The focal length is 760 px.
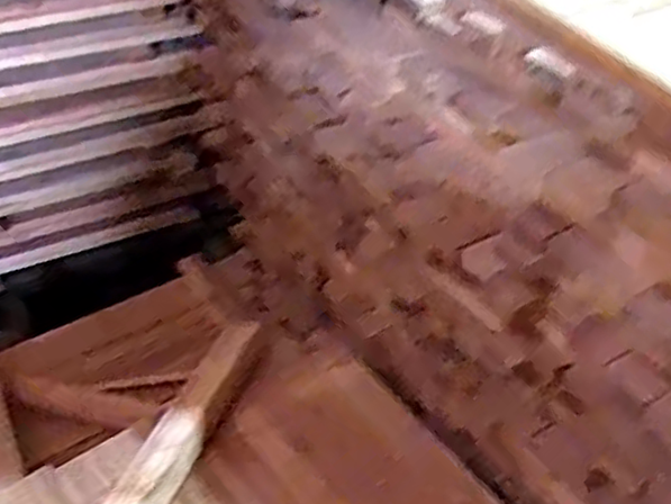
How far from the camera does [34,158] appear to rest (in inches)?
55.55

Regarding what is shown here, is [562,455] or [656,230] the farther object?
[562,455]

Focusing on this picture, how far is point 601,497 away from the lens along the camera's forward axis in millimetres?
685

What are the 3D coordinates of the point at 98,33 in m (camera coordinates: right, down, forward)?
(-0.399, -0.372, 1.339)

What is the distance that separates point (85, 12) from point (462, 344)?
0.875m

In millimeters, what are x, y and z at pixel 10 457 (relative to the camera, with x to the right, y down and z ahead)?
(-453, 288, 1141)

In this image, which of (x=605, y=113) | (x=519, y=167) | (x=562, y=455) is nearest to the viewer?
(x=605, y=113)

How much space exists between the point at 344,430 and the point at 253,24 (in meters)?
0.536

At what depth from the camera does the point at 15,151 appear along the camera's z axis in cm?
140.4

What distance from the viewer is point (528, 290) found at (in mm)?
603

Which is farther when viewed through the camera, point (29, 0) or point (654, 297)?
point (29, 0)

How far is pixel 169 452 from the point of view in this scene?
2.665 feet

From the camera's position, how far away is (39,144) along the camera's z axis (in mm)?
1410

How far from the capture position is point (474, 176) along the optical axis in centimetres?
63.2

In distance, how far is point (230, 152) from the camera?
50.95 inches

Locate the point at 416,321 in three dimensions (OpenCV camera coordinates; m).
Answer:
(0.093, 0.079, 0.865)

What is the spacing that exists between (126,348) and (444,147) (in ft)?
2.620

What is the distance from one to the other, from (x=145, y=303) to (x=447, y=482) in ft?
2.367

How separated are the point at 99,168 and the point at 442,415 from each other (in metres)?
0.903

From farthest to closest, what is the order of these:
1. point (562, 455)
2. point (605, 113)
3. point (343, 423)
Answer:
point (343, 423) → point (562, 455) → point (605, 113)

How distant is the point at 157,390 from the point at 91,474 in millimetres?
404

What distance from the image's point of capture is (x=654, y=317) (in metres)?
0.502

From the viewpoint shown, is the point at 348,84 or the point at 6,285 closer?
the point at 348,84
